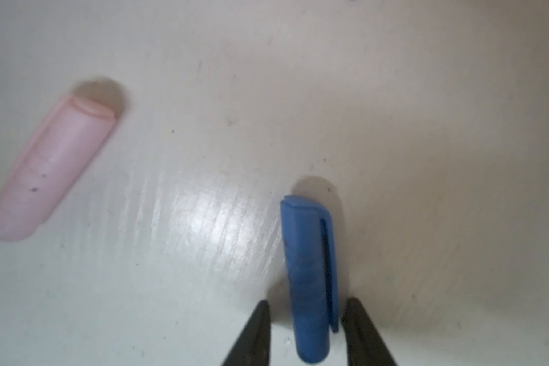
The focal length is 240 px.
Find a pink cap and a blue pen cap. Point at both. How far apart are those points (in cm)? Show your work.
Pink cap: pixel (68, 138), depth ≈ 7.3 cm
Blue pen cap: pixel (305, 218), depth ≈ 7.8 cm
Difference across the image ≈ 7.4 cm
Depth difference = 7.8 - 7.3 = 0.5 cm
Distance = sqrt(difference across the image^2 + depth difference^2) = sqrt(7.4^2 + 0.5^2) = 7.4 cm
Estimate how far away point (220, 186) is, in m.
0.085
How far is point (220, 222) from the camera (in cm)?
8.9
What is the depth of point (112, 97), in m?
0.078
